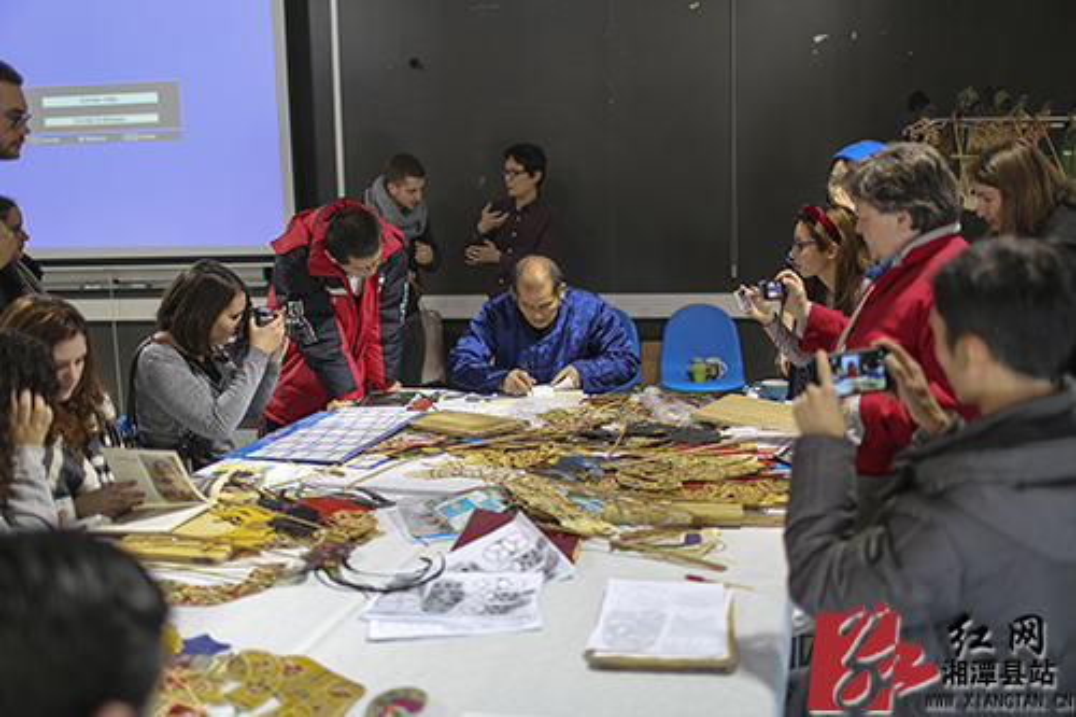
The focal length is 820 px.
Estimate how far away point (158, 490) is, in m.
2.023
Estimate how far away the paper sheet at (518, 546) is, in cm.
174.0
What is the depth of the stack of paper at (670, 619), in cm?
141.8
